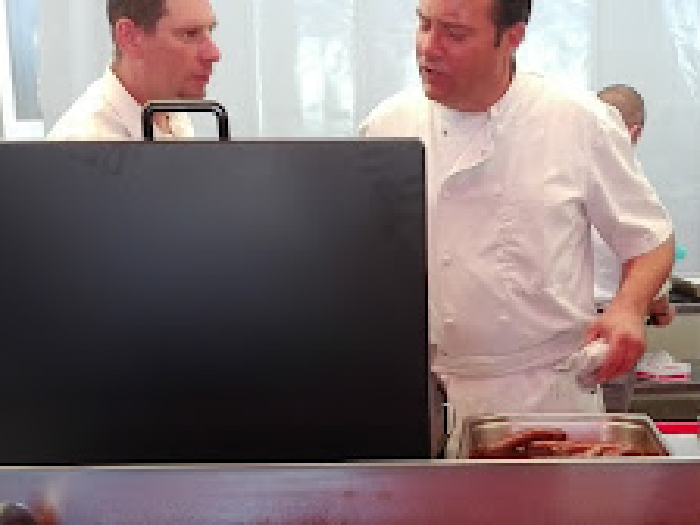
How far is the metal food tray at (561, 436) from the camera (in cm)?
207.6
